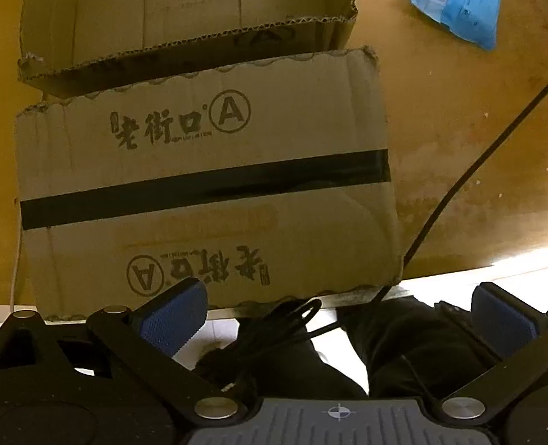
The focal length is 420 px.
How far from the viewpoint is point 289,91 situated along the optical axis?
0.21 meters

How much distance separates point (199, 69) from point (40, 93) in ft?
0.53

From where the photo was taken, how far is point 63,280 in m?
0.23

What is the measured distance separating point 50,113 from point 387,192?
0.665 ft

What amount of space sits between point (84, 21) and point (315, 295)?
0.28 metres

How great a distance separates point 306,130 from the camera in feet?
0.70

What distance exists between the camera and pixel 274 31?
0.731 feet

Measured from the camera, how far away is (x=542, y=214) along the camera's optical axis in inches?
11.50

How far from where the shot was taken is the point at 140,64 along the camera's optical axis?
24.1 cm

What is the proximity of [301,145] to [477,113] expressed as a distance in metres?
0.17

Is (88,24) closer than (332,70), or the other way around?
(332,70)

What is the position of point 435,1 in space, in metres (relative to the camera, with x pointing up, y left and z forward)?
(0.164, -0.116, 0.264)

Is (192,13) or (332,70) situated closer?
(332,70)

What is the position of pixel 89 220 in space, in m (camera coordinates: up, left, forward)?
(0.000, 0.107, 0.226)

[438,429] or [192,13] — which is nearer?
[438,429]

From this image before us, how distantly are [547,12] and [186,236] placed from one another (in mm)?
345

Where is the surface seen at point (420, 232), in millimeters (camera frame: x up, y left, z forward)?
(-8, -108, 300)

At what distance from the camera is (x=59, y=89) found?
0.26m

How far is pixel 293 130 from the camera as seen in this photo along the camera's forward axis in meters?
0.21

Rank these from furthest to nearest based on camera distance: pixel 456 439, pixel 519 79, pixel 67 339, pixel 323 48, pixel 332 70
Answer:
1. pixel 519 79
2. pixel 323 48
3. pixel 332 70
4. pixel 67 339
5. pixel 456 439

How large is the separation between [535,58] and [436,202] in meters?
0.16

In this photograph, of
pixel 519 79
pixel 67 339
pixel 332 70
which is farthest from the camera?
pixel 519 79

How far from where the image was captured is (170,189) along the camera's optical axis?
0.22m
